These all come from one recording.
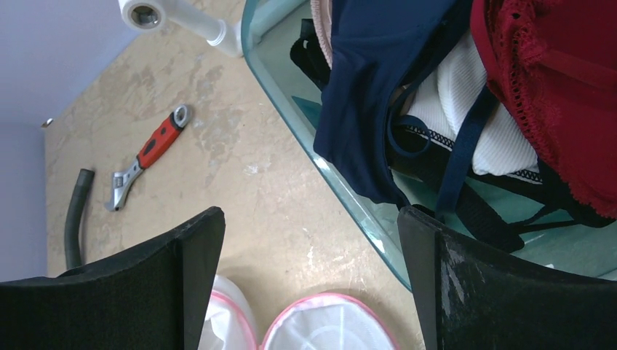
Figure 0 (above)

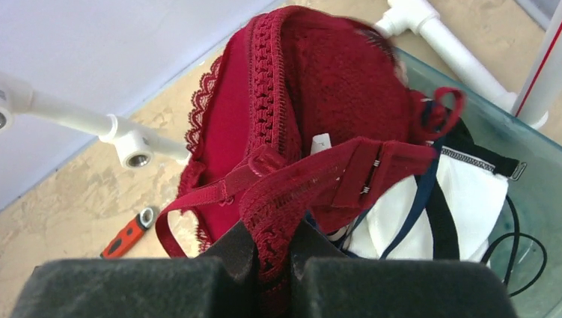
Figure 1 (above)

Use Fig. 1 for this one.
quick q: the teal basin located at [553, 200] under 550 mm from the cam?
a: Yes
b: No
a
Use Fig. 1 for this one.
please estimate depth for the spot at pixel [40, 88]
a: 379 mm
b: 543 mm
b
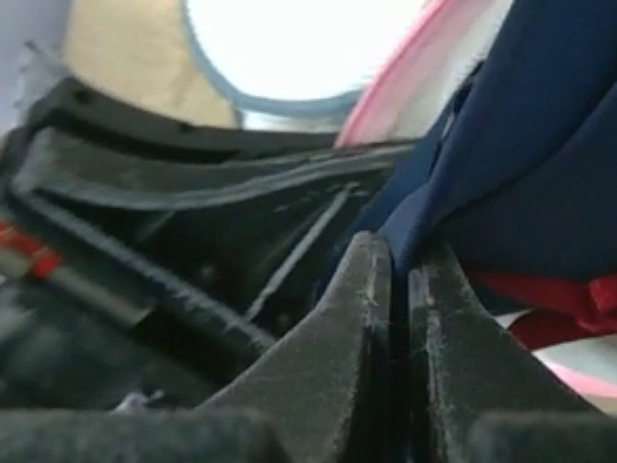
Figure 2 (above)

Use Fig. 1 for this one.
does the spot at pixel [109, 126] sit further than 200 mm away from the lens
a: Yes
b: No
a
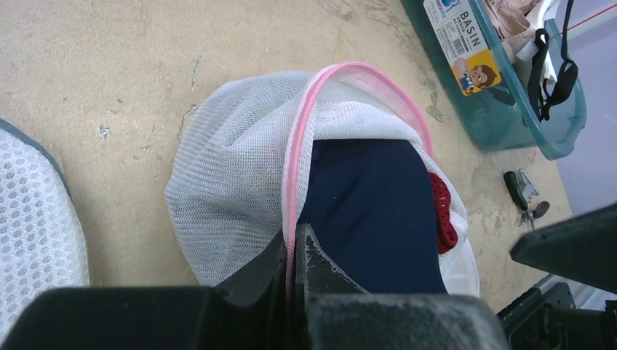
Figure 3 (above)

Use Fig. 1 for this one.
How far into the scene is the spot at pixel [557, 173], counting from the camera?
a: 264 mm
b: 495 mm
a
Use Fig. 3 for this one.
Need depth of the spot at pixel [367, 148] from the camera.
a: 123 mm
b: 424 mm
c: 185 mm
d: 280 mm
c
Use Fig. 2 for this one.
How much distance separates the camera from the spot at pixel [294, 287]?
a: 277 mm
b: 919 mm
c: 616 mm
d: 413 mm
a
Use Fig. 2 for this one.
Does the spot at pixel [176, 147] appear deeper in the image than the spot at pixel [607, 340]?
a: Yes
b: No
a
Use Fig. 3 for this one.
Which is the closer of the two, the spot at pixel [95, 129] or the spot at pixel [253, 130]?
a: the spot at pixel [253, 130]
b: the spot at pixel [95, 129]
a
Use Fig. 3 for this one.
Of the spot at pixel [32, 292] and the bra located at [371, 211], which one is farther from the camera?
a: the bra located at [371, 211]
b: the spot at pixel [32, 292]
a
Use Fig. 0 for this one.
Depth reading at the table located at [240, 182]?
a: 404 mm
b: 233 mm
a
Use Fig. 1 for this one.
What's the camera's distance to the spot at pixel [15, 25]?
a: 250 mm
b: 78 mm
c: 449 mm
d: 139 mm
c
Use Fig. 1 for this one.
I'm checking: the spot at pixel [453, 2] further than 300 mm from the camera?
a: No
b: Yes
b
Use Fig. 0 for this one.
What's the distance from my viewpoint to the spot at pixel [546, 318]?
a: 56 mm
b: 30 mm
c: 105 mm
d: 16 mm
a
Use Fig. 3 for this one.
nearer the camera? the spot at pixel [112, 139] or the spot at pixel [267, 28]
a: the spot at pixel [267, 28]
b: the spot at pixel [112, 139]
b
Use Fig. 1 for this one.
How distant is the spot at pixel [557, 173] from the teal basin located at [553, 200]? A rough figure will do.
31 mm
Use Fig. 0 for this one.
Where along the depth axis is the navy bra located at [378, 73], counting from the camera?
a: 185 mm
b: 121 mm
a
